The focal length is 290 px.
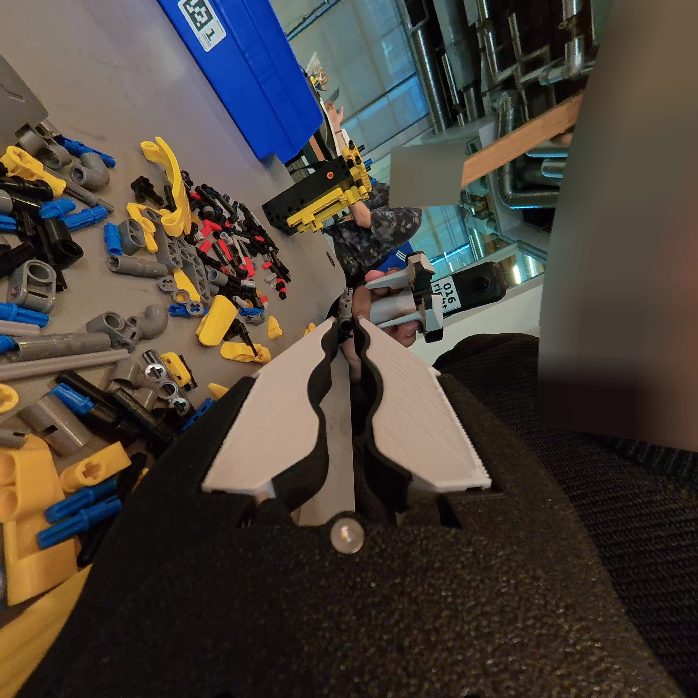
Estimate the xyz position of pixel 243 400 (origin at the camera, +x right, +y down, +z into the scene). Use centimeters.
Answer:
(-3.1, 1.5, 8.6)

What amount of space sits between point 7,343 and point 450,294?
0.35 metres

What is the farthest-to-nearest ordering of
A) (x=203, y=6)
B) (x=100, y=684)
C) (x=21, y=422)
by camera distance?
(x=203, y=6)
(x=21, y=422)
(x=100, y=684)

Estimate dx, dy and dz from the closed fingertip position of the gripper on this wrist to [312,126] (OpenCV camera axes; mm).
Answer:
(-47, -271, 224)

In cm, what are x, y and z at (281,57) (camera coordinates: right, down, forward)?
(-7.6, -33.1, 33.2)

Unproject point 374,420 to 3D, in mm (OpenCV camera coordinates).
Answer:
(7, 20, 80)

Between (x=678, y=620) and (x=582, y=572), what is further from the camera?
(x=678, y=620)

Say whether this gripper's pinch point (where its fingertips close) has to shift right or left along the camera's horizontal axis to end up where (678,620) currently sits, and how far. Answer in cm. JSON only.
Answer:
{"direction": "right", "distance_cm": 16.7}

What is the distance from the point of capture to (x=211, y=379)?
0.481 feet

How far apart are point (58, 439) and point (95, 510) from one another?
0.02 meters

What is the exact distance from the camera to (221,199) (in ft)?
0.75

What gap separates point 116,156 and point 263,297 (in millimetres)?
111

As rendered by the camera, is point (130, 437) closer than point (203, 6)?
Yes

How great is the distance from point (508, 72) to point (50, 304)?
15.550 feet

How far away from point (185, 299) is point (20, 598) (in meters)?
0.11

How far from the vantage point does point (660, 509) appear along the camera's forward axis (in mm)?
180

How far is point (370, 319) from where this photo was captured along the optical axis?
31.3 cm

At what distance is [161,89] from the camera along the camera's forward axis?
0.757 ft

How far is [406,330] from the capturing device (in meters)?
0.28

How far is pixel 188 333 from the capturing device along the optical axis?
0.475 ft

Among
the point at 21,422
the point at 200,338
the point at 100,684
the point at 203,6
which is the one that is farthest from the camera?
the point at 203,6

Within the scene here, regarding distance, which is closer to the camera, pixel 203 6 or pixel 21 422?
pixel 21 422

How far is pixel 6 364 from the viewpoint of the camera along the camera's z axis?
0.249 ft

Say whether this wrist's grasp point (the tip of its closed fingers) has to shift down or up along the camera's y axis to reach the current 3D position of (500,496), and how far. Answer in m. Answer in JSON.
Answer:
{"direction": "down", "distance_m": 0.046}

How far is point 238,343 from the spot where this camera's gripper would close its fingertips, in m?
0.07

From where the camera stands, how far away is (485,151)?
249.2cm

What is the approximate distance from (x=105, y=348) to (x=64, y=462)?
38mm
